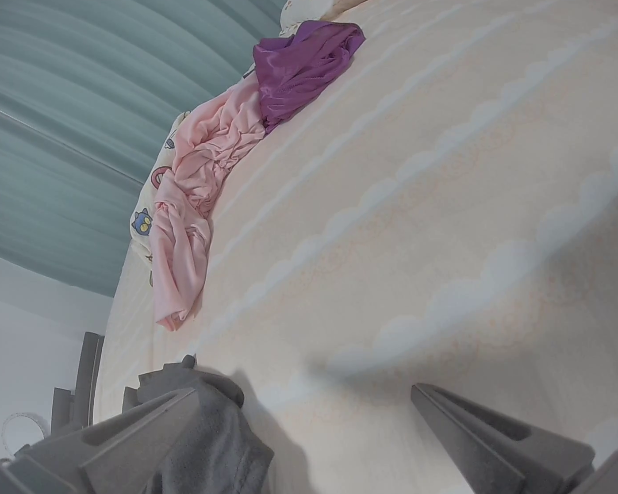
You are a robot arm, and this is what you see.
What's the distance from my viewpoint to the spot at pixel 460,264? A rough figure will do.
9 cm.
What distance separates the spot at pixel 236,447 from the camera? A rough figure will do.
10 cm.
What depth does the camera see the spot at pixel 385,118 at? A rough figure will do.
16 cm.
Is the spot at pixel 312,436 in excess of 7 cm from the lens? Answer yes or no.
Yes.
